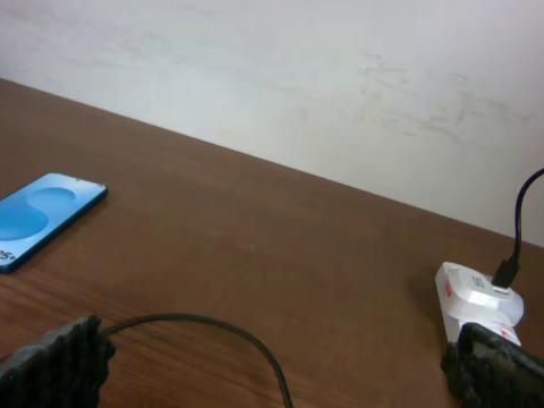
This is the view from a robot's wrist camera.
teleop check: sideways distance from claw to the phone seen at (x=2, y=236) in cm? Roughly is fine.
Answer: 25 cm left
Would a 14 cm advance of the TCP along its approach vector fall short of the phone seen at (x=2, y=236)? True or false?
Answer: True
